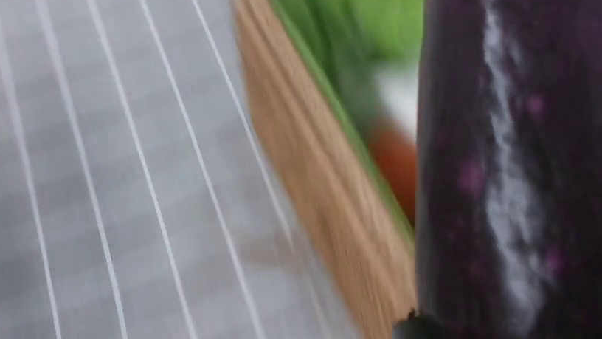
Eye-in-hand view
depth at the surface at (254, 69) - 408 mm
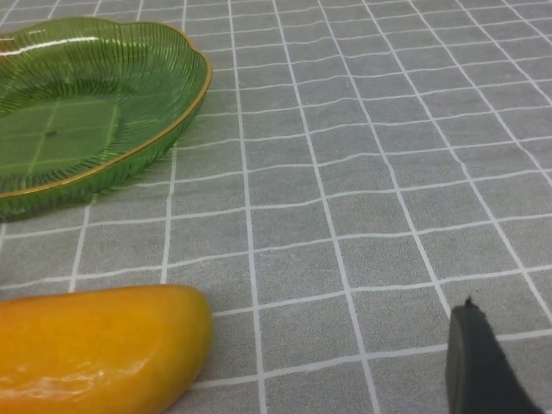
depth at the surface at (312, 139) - 389 mm
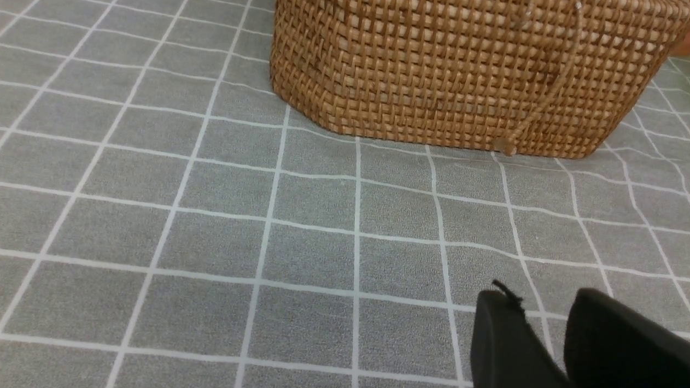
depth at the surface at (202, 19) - 405 mm
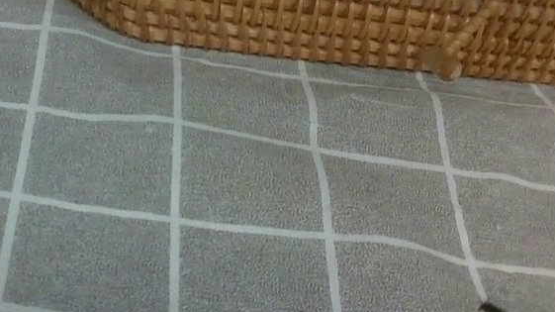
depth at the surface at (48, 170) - 274 mm
